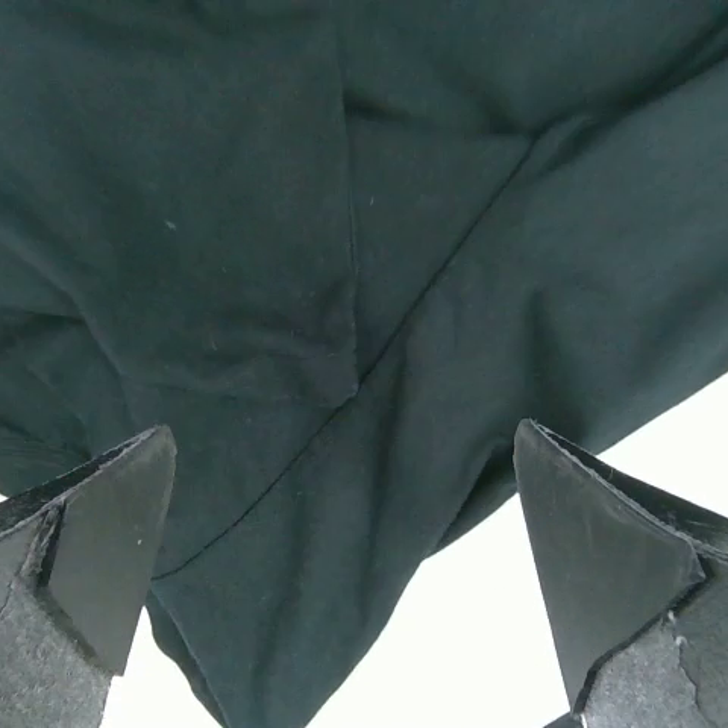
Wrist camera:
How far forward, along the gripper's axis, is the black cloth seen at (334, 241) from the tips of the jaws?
About 3.2 inches, forward only.
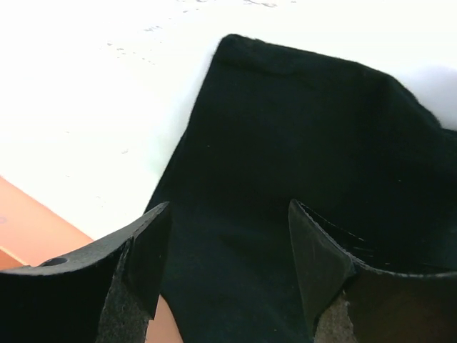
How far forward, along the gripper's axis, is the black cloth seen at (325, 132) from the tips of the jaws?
About 0.6 inches, forward only.
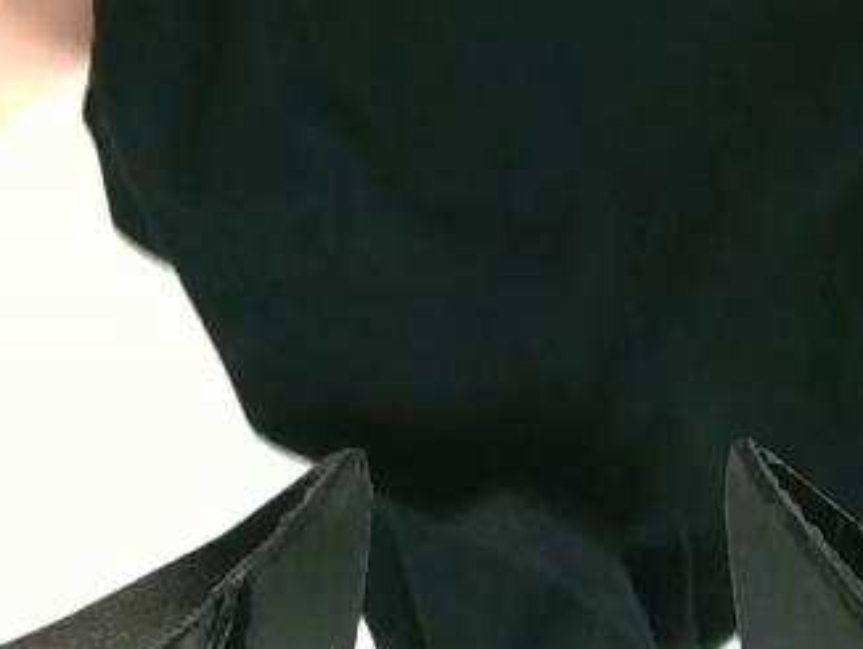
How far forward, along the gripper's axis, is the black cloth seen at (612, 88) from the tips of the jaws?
About 3.7 inches, forward only.
